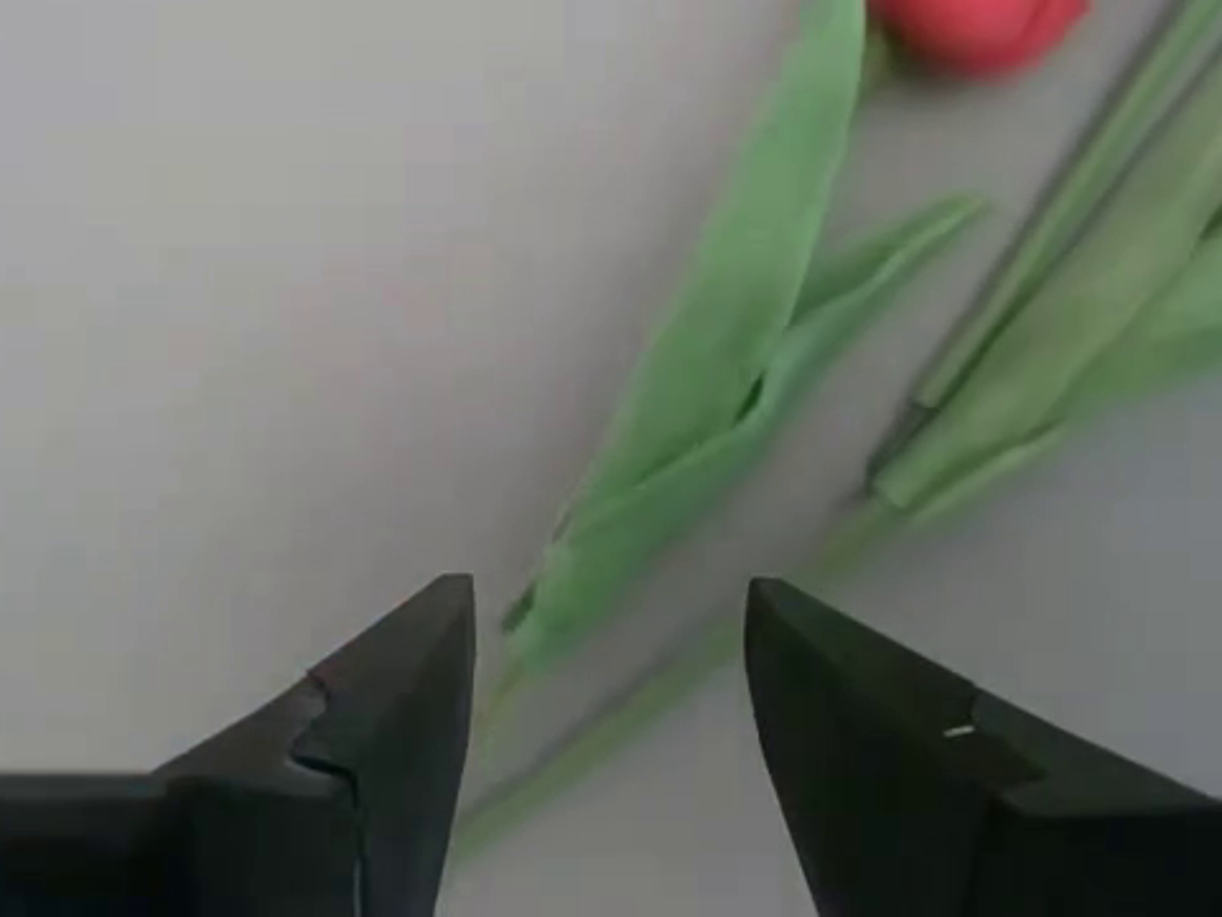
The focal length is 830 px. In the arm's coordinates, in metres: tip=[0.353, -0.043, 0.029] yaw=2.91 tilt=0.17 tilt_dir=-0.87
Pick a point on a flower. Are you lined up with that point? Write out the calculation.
Flower: pixel (973, 36)
Going straight down, the gripper lands at: (624, 536)
Gap right in the image ≈ 0.045 m
Gap up in the image ≈ 0.074 m
Image right, in the arm's axes = (cos(yaw), sin(yaw)) = (cos(2.91), sin(2.91)) = (-0.973, 0.230)
Image up, in the arm's axes = (-sin(yaw), cos(yaw)) = (-0.230, -0.973)
Move = gap right × image right + gap up × image up = 0.045 × (-0.973, 0.230) + 0.074 × (-0.230, -0.973) = (-0.061, -0.062) m
New position = tip + move = (0.353, -0.043) + (-0.061, -0.062) = (0.292, -0.105) m
Length of the move = √((-0.061)² + (-0.062)²) = 0.087 m
Lined up (within 0.02 m)? 0.087 ≥ 0.02, so no
